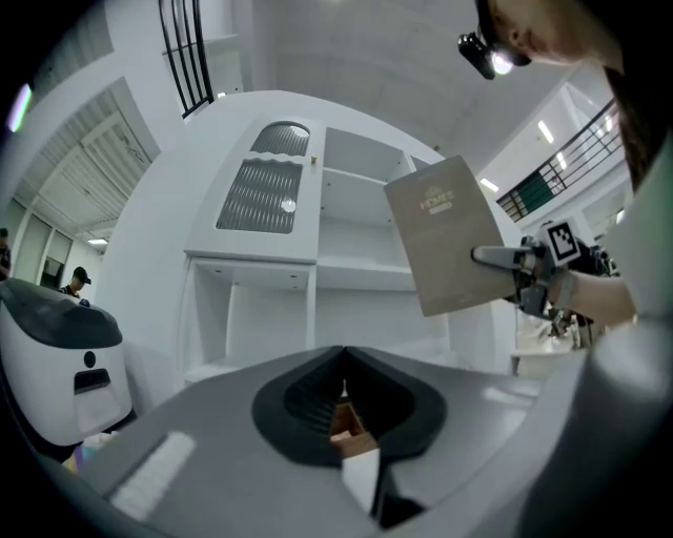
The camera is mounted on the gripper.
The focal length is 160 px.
The range from the camera to the book at pixel (447, 246) is 9.9 inches.
The segment joining the spot at (307, 332) and the book at pixel (447, 246) has a length of 12.3 inches.
Subtracting the depth of the spot at (268, 352) from that of the spot at (382, 138) gives 29.4 inches.
Of the spot at (299, 247) and the spot at (208, 167), the one nearer the lens is the spot at (299, 247).
